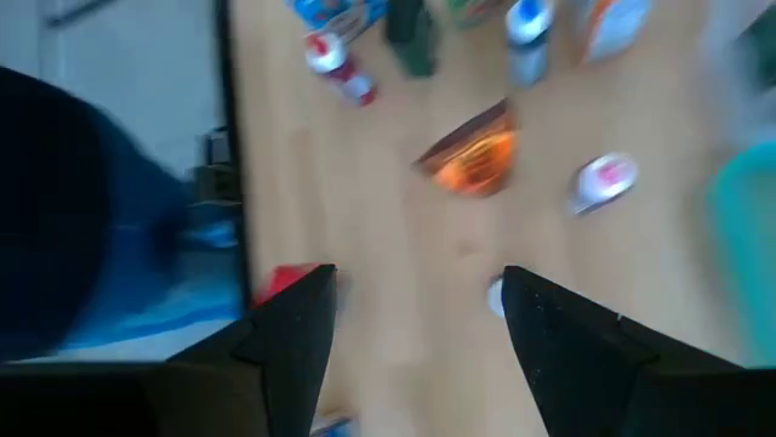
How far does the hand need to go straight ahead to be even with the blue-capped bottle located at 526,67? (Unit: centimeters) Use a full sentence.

The approach depth from the fingertips to the blue-capped bottle located at 526,67 is about 27.0 centimeters.

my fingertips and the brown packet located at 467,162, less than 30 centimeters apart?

yep

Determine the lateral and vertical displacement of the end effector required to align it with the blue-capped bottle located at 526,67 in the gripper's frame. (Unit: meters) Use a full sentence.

In the gripper's own frame, pointing the fingers straight at the blue-capped bottle located at 526,67 calls for a shift of 0.112 meters right and 0.057 meters up.

